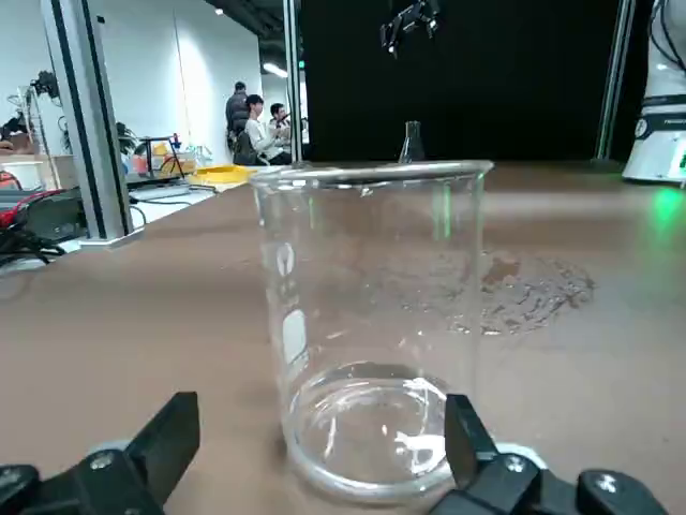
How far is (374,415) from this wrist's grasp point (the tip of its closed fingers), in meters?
0.037

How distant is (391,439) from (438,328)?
0.215 feet

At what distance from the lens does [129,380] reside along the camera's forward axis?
0.796ft

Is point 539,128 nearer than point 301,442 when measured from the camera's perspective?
No

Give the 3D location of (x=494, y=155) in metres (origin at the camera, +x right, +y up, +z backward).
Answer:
(0.576, 0.417, -1.596)

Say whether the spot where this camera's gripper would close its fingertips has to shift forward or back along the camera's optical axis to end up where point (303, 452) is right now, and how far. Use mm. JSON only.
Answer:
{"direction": "forward", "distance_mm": 24}

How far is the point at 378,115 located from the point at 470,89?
1.136ft

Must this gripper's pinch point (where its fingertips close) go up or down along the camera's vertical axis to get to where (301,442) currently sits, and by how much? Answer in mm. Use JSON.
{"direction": "down", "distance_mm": 28}

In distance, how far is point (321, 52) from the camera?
154.0 centimetres

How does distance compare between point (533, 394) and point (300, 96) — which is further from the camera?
point (300, 96)

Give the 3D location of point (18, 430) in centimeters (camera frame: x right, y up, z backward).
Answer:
(-16.1, -8.3, -20.4)

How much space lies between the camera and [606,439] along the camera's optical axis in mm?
187

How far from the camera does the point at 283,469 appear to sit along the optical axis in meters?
0.176

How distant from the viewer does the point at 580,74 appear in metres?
1.477

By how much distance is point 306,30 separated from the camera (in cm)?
152.2

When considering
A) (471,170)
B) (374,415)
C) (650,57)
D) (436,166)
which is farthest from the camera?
(650,57)

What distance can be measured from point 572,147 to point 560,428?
1.641m

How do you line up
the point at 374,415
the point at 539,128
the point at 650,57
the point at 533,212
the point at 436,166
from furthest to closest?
the point at 539,128
the point at 650,57
the point at 533,212
the point at 436,166
the point at 374,415

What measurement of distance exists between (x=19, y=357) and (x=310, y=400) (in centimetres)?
21.3

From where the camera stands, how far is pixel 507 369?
24.4cm

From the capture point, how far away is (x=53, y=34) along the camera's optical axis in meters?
0.457

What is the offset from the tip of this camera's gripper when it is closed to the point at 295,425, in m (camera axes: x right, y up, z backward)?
(-0.014, -0.022, -0.031)

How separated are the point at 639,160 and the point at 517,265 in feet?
2.431

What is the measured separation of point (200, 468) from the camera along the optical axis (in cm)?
17.8

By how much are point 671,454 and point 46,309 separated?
0.424 m

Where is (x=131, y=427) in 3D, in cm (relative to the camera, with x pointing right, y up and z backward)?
(-10.5, -8.1, -20.3)
